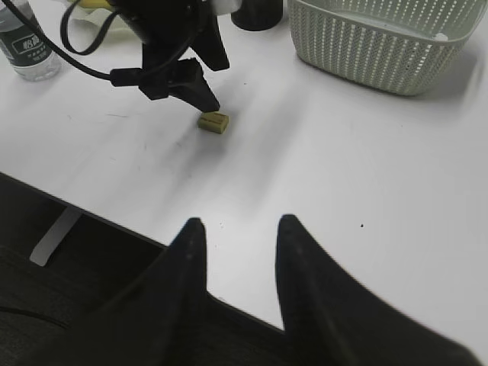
Is the gripper more to the left than the eraser is? Write 1 for yes and 0 for no.
0

Align with the black cup: left or right?
I'd say right.

Before grasping the basket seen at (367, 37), does the gripper need to go left? Write 1 for yes and 0 for no.
0

In the wrist image, what vertical offset does the basket have from the end effector's pointing axis?
1.4 inches up in the tool frame.

Question for the scene: gripper goes 6 inches ahead in its facing direction — is the eraser still beyond it? Write 1 for yes and 0 for no.
1

